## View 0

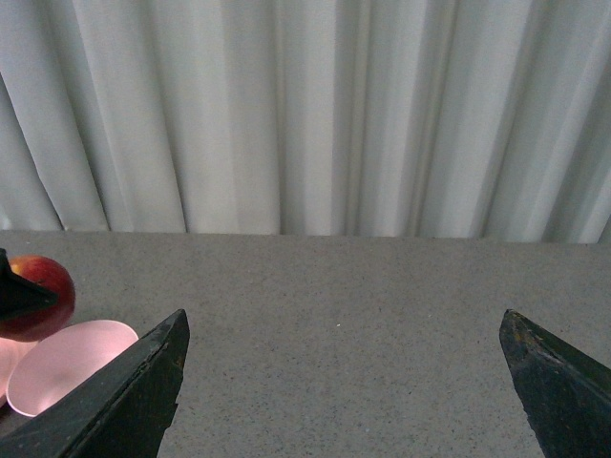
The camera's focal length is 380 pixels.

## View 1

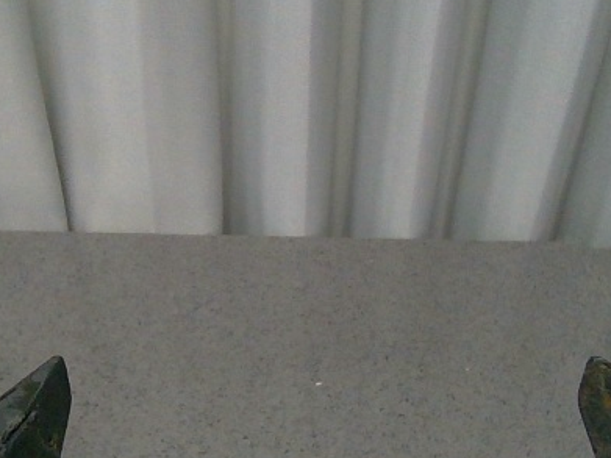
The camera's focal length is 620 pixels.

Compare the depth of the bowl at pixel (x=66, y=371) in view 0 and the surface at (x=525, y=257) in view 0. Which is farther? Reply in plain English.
Of the bowl at pixel (x=66, y=371) in view 0 and the surface at (x=525, y=257) in view 0, the one sitting further away is the surface at (x=525, y=257) in view 0.
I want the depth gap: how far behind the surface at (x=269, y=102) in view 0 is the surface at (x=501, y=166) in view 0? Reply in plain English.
Along the optical axis, the surface at (x=501, y=166) in view 0 is offset behind the surface at (x=269, y=102) in view 0 by 105 mm.
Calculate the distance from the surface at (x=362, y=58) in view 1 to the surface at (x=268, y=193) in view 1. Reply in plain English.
The surface at (x=362, y=58) in view 1 and the surface at (x=268, y=193) in view 1 sit about 175 mm from each other.
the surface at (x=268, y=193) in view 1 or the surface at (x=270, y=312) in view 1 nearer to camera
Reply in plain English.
In the depth comparison of the surface at (x=268, y=193) in view 1 and the surface at (x=270, y=312) in view 1, the closer one is the surface at (x=270, y=312) in view 1.
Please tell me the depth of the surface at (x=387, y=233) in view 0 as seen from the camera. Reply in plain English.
The surface at (x=387, y=233) in view 0 lies at roughly 718 mm from the camera.
